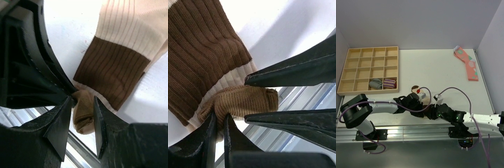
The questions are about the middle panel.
Along the tool axis, the socks located at (182, 51) sits beyond the tool tip by 2 cm.
With respect to the fingers, the socks located at (182, 51) is located on the left.
